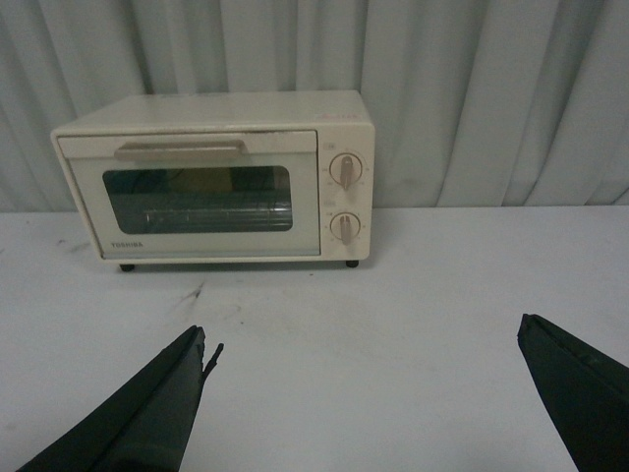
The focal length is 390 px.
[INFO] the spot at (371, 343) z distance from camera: 0.424 meters
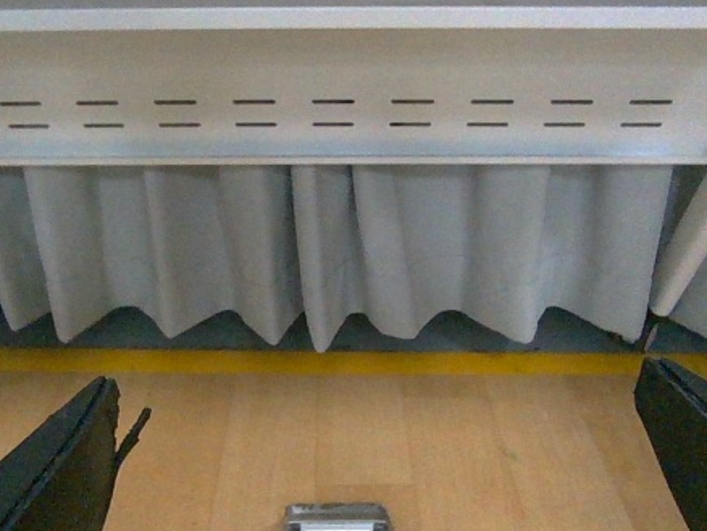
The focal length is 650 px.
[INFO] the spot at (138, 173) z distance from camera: 0.864 meters
